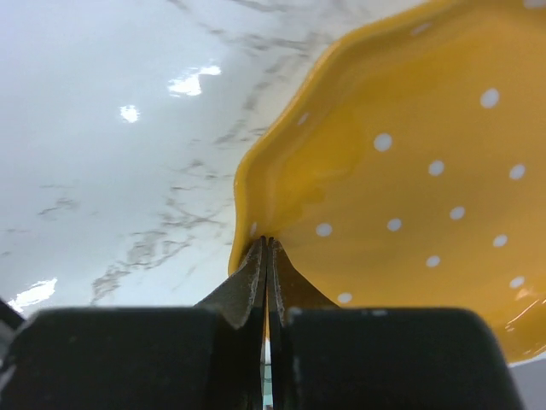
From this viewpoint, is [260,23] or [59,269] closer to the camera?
[260,23]

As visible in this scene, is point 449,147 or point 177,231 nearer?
point 449,147

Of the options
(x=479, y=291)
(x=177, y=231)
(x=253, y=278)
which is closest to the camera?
(x=253, y=278)

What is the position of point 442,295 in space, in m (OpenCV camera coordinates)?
(0.092, 0.049, 0.179)

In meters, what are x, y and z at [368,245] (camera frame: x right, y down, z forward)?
(0.046, 0.019, 0.160)

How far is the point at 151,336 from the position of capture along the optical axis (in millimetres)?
33

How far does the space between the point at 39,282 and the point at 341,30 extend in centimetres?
18.8

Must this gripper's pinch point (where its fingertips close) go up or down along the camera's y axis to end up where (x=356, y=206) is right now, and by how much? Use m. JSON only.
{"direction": "up", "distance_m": 0.020}

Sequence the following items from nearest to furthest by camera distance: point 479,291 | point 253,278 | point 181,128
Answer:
point 253,278, point 181,128, point 479,291

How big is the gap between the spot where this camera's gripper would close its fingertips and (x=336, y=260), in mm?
37

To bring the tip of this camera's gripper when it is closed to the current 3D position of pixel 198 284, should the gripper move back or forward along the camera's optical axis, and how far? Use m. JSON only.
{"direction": "forward", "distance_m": 0.028}

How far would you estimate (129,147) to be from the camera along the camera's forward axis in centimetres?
13.8

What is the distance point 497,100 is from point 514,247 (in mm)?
79

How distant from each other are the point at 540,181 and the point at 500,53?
0.211 feet

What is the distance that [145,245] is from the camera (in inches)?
6.44

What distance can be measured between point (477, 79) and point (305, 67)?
0.217ft

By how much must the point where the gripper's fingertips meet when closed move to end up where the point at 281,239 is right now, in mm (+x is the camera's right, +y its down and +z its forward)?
(6, -5, 6)

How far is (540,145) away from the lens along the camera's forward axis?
0.141m

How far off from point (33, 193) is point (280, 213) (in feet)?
0.364

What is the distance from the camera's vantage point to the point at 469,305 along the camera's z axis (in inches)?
7.26

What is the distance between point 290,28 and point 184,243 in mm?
106

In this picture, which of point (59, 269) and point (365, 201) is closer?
point (365, 201)

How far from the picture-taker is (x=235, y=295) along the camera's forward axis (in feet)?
0.290

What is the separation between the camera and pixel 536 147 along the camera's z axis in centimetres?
14.1

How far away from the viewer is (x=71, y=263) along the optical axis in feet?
0.551

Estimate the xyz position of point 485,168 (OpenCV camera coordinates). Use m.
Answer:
(0.094, -0.016, 0.145)

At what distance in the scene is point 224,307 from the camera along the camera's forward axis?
81 millimetres
